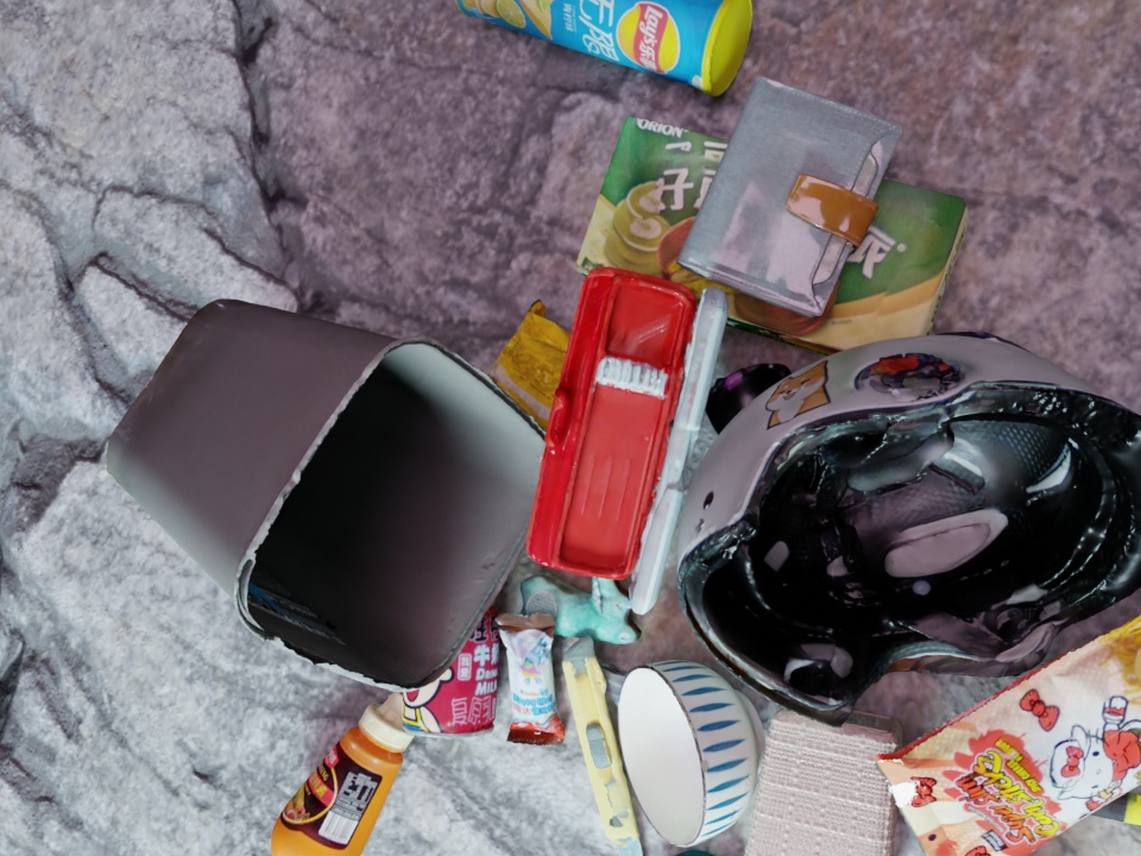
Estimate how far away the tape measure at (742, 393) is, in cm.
73.4
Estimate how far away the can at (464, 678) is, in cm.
77.8
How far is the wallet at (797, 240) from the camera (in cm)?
68.1
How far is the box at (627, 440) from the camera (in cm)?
67.6
